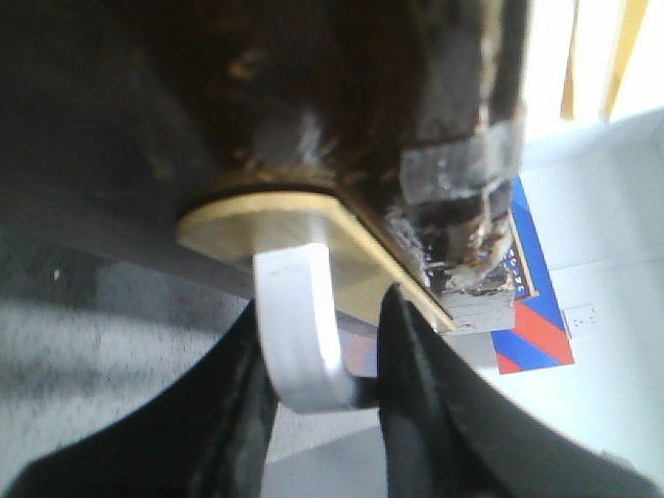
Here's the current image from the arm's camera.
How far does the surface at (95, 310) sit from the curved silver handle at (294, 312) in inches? Approximately 7.5 inches.
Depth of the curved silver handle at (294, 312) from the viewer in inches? It's 3.5 inches away.
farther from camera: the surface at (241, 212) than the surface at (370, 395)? Nope.
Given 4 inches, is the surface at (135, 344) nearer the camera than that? Nope.
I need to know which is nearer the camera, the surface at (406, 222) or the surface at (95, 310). The surface at (406, 222), I think.
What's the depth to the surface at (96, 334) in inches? That's 9.6 inches.
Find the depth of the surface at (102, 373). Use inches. About 9.6 inches from the camera.
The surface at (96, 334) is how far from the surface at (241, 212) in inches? Around 7.8 inches, point to point.
